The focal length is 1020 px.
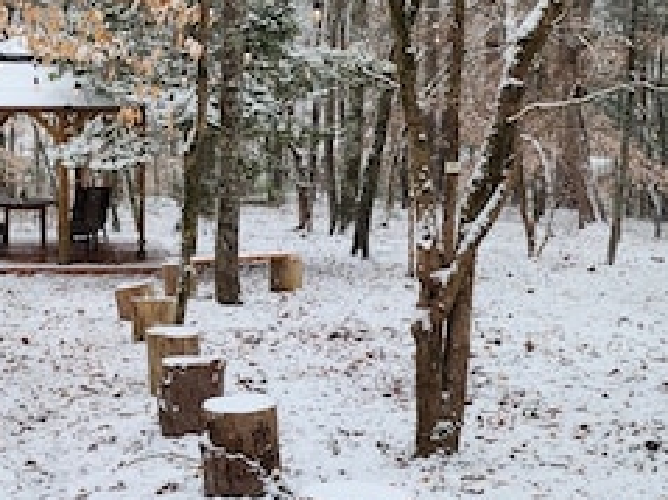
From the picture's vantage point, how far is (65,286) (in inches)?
533

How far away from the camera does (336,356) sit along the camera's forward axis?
927cm

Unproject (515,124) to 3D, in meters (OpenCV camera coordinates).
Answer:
(0.94, -0.67, 5.77)

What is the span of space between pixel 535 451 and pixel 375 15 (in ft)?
58.4

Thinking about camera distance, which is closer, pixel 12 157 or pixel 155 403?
pixel 155 403

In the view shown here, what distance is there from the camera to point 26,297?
41.5 ft

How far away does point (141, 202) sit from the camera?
52.8ft

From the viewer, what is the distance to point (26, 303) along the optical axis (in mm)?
12250

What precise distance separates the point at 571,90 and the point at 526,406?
9307 millimetres

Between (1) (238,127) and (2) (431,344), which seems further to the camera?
(1) (238,127)

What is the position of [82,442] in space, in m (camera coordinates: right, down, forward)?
(-1.68, 1.30, 6.65)

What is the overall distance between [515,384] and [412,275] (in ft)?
20.2

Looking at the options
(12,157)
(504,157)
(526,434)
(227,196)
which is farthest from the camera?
(12,157)

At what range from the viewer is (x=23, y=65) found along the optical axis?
15.8m

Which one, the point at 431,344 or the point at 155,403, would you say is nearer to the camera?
the point at 431,344

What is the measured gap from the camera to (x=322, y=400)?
755cm

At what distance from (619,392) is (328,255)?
9.53 metres

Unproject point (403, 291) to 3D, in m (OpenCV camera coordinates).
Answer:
(0.84, 0.53, 13.23)

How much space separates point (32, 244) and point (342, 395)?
439 inches

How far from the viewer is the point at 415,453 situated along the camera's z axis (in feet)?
20.4

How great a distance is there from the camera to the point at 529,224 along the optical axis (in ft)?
57.2

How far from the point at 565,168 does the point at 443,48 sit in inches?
126

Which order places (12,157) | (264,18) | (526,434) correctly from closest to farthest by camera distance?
(526,434) → (264,18) → (12,157)
